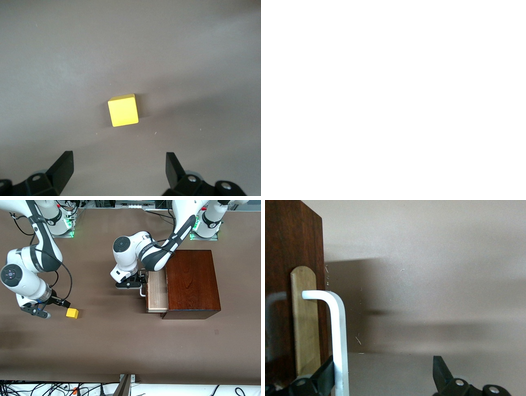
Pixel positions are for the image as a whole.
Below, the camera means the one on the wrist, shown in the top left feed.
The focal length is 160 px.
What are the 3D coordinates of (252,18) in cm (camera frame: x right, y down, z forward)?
(23.5, -15.5, 30.5)

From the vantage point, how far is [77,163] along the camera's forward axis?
0.363m

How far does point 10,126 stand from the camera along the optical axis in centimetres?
35.1

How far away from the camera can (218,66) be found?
12.63 inches

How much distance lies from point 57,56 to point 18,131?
19.3cm

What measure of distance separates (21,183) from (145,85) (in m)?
0.261

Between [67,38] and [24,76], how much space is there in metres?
0.123

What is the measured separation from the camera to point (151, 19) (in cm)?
30.9

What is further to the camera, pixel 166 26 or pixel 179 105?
pixel 179 105

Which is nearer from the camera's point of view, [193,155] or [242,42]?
[242,42]

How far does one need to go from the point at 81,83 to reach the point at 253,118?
1.236ft

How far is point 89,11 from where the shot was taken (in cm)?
30.9

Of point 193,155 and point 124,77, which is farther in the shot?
point 193,155

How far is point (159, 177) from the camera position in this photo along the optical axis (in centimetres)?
36.5

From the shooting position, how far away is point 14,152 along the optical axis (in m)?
0.362

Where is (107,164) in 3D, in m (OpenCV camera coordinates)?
(-0.054, 0.151, 0.362)

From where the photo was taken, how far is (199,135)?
1.134 ft

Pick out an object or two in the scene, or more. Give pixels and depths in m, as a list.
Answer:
- block (123, 110): 0.290 m
